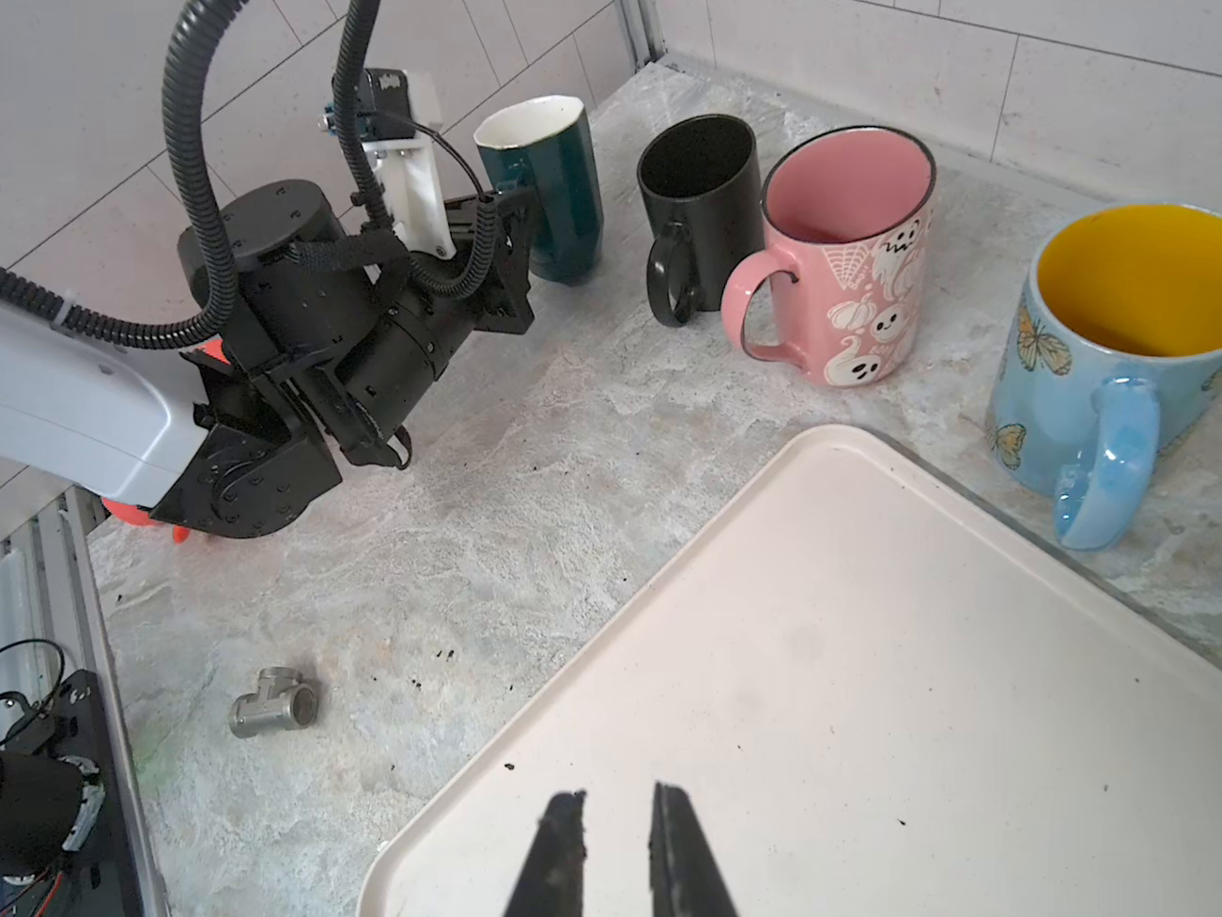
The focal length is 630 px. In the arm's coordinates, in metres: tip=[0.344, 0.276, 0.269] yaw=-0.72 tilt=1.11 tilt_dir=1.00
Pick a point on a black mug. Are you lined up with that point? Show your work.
Black mug: pixel (700, 162)
Where the gripper would land if it went straight down: (762, 909)
Gap right in the image ≈ 0.024 m (measured in the arm's xy plane; from this camera angle, the point appears left of the landing spot)
Gap up in the image ≈ 0.416 m
Image right, in the arm's axes = (cos(yaw), sin(yaw)) = (cos(-0.72), sin(-0.72)) = (0.752, -0.659)
Image up, in the arm's axes = (-sin(yaw), cos(yaw)) = (0.659, 0.752)
Move = gap right × image right + gap up × image up = 0.024 × (0.752, -0.659) + 0.416 × (0.659, 0.752) = (0.292, 0.297) m
Target = tip + move = (0.344, 0.276) + (0.292, 0.297) = (0.636, 0.573) m
Length of the move = √(0.292² + 0.297²) = 0.417 m
Lined up (within 0.02 m)? 0.417 ≥ 0.02, so no
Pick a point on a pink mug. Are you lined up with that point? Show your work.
Pink mug: pixel (850, 190)
Where the gripper would land if it went straight down: (762, 909)
Gap right in the image ≈ 0.108 m
Gap up in the image ≈ 0.322 m
Image right, in the arm's axes = (cos(yaw), sin(yaw)) = (cos(-0.72), sin(-0.72)) = (0.752, -0.659)
Image up, in the arm's axes = (-sin(yaw), cos(yaw)) = (0.659, 0.752)
Move = gap right × image right + gap up × image up = 0.108 × (0.752, -0.659) + 0.322 × (0.659, 0.752) = (0.293, 0.171) m
Target = tip + move = (0.344, 0.276) + (0.293, 0.171) = (0.637, 0.447) m
Length of the move = √(0.293² + 0.171²) = 0.339 m
Lined up (within 0.02 m)? 0.339 ≥ 0.02, so no
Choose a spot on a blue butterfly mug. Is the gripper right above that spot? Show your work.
Blue butterfly mug: pixel (1151, 291)
Where the gripper would land if it went straight down: (762, 909)
Gap right in the image ≈ 0.217 m
Gap up in the image ≈ 0.215 m
Image right, in the arm's axes = (cos(yaw), sin(yaw)) = (cos(-0.72), sin(-0.72)) = (0.752, -0.659)
Image up, in the arm's axes = (-sin(yaw), cos(yaw)) = (0.659, 0.752)
Move = gap right × image right + gap up × image up = 0.217 × (0.752, -0.659) + 0.215 × (0.659, 0.752) = (0.305, 0.019) m
Target = tip + move = (0.344, 0.276) + (0.305, 0.019) = (0.649, 0.295) m
Length of the move = √(0.305² + 0.019²) = 0.306 m
Lined up (within 0.02 m)? 0.306 ≥ 0.02, so no
